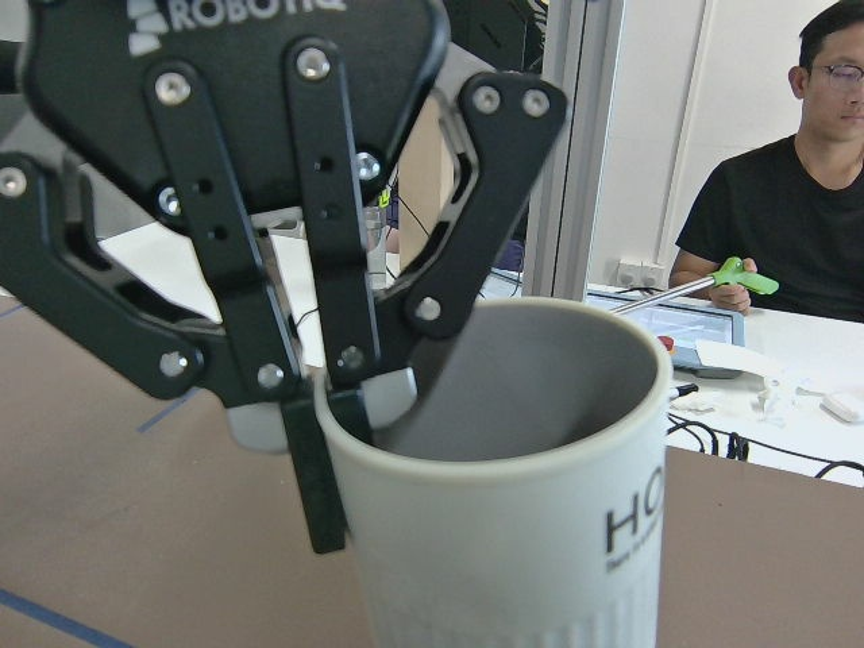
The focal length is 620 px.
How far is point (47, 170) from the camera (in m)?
0.131
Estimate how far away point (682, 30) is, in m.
2.122
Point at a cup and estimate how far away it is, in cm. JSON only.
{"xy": [513, 528], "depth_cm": 12.1}
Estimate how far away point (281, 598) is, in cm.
48.2
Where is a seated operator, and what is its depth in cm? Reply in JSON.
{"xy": [798, 204], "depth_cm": 131.8}
